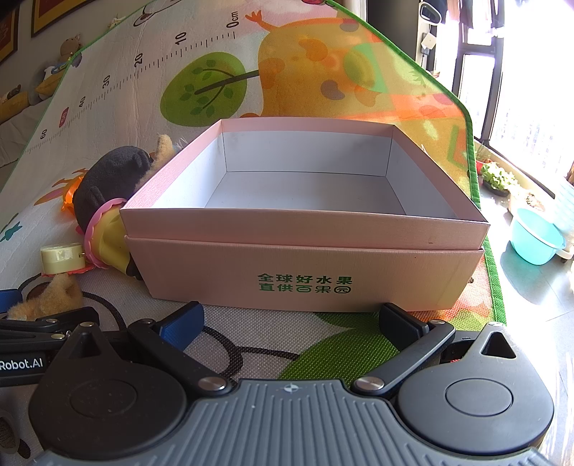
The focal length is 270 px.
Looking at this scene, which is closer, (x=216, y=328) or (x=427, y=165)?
(x=216, y=328)

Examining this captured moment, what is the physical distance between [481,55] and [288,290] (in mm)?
2965

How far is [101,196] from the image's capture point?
6.12 inches

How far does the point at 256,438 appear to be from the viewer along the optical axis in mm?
40

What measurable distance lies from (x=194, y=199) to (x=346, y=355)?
166mm

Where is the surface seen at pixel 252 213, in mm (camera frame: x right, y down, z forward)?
(-17, -13, 115)

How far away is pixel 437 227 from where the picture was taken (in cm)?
10.4

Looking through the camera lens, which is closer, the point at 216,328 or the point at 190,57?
the point at 216,328

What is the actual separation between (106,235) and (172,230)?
70mm

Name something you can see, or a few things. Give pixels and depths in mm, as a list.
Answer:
- pink box (305,265): 128 mm

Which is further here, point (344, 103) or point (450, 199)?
point (344, 103)

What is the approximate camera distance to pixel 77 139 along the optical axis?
41.7cm

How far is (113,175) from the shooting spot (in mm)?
168

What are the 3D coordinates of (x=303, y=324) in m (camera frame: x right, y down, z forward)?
(0.006, 0.047, 0.148)

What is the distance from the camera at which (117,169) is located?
171 millimetres

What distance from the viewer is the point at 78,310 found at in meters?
0.12

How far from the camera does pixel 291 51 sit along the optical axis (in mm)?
349

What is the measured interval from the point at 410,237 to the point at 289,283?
64mm
